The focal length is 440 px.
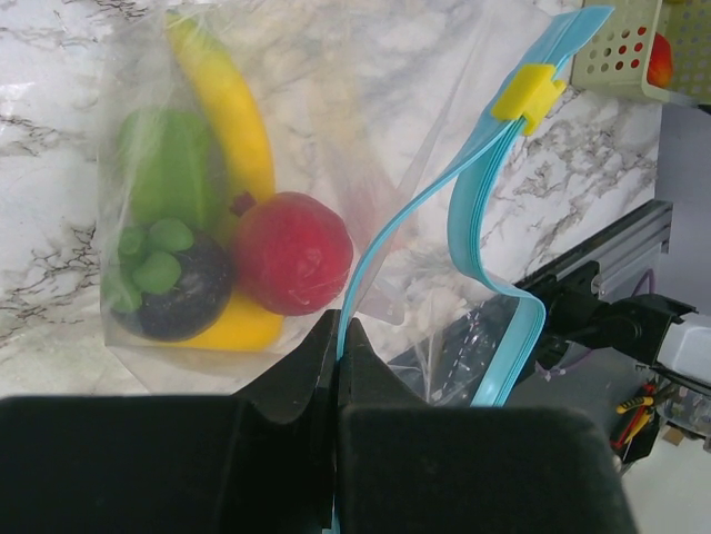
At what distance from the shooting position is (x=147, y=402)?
3.3 cm

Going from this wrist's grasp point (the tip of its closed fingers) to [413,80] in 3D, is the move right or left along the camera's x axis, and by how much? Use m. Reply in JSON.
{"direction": "right", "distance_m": 0.054}

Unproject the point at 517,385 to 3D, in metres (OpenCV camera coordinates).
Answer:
(0.217, 0.155, 0.594)

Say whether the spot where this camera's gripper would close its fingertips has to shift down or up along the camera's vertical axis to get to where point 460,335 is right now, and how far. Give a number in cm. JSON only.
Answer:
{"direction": "down", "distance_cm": 5.2}

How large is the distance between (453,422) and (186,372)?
0.334m

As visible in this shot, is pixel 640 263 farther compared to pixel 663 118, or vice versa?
pixel 640 263

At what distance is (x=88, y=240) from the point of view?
10.64 inches

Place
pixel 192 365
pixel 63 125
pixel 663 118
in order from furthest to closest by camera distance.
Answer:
pixel 663 118
pixel 192 365
pixel 63 125

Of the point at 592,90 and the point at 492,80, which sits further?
the point at 592,90

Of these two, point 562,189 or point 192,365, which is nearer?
point 192,365

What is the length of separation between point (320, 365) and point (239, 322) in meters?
0.208

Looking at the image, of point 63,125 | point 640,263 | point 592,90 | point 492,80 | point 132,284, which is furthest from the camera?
point 640,263

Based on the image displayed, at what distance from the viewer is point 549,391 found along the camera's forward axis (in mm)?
650

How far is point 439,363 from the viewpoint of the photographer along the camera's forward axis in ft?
1.590

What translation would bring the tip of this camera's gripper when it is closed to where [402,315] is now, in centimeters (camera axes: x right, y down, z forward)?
(5.1, 2.5, 29.2)

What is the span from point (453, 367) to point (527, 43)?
35.1 cm

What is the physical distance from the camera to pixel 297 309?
0.274m

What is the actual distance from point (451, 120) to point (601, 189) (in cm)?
30.5

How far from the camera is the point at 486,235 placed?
479 mm

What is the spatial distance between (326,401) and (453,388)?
45.7cm

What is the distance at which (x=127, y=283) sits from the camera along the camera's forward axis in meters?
0.282

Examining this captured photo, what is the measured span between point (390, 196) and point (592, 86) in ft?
0.935

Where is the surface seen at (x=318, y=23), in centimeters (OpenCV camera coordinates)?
(-2.9, -18.1, 31.5)

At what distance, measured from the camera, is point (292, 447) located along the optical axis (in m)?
0.046

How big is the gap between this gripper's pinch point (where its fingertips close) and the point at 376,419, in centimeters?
11.8

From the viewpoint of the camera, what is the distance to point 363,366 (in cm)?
9.6

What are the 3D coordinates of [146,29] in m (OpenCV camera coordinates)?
(-0.127, -0.145, 0.258)
